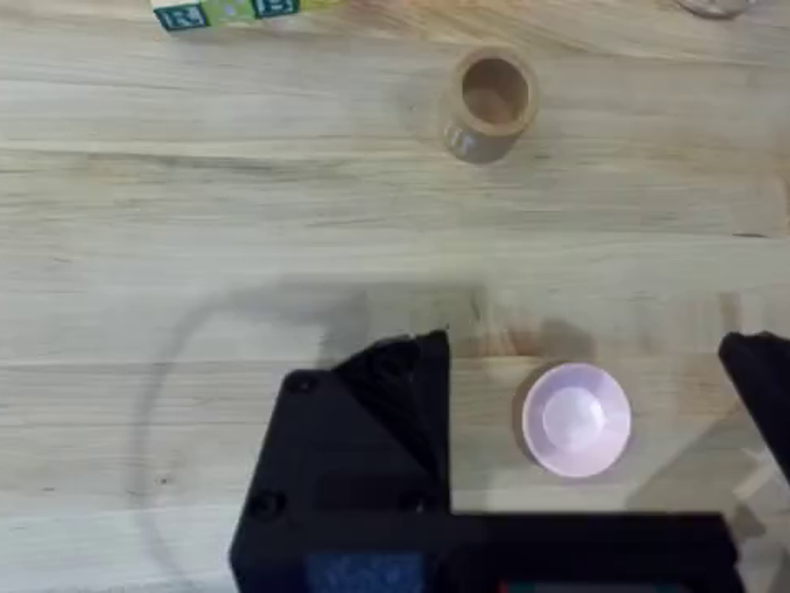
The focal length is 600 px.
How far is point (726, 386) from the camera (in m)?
0.452
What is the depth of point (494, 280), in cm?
43.0
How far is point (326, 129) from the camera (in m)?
0.419
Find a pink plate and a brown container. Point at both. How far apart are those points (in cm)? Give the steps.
Pink plate: pixel (578, 410), depth ≈ 42.8 cm
Brown container: pixel (491, 106), depth ≈ 42.1 cm
Offset across the image ≈ 22.4 cm
Depth offset = 42.8 − 42.1 = 0.7 cm
Distance = √(offset across the image² + depth offset²) = √(22.4² + 0.7²) = 22.4 cm
